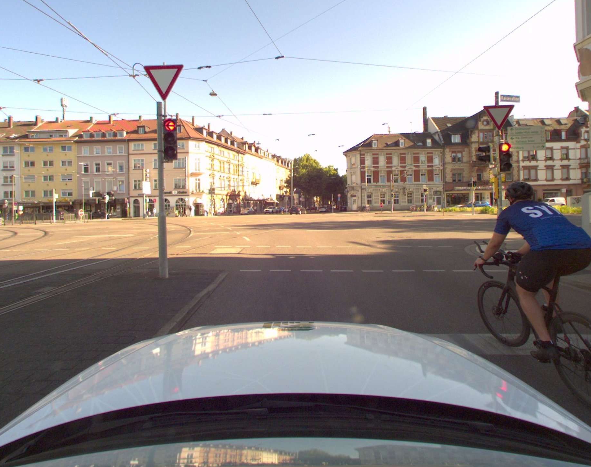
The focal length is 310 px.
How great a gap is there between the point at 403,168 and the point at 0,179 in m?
74.9

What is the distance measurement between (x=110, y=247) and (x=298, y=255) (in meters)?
7.15

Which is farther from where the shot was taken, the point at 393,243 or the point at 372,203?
the point at 372,203

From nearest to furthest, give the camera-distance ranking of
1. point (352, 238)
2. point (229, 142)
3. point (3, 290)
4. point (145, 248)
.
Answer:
1. point (3, 290)
2. point (145, 248)
3. point (352, 238)
4. point (229, 142)

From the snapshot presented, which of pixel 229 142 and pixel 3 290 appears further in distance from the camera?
pixel 229 142

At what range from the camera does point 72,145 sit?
183 ft

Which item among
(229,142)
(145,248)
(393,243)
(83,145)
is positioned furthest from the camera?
(229,142)

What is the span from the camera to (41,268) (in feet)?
24.8

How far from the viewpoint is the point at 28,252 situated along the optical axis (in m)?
10.3

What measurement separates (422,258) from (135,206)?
60472 millimetres

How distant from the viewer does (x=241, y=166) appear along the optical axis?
73555mm

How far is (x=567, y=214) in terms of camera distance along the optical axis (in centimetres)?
274

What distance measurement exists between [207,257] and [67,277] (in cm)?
320

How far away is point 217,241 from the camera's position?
12.3m

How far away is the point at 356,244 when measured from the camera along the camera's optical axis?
11.6 metres

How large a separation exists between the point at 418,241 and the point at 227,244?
7198mm

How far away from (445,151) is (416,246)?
53.9 meters

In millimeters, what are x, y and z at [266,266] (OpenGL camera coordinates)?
(-698, -772, -7574)

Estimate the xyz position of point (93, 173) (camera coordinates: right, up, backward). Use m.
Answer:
(-37.52, 11.08, -56.32)

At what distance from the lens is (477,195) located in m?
57.3

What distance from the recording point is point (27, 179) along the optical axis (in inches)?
2211

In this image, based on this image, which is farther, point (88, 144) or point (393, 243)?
point (88, 144)

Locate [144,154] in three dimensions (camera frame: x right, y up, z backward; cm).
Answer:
(-2808, 1447, -5611)
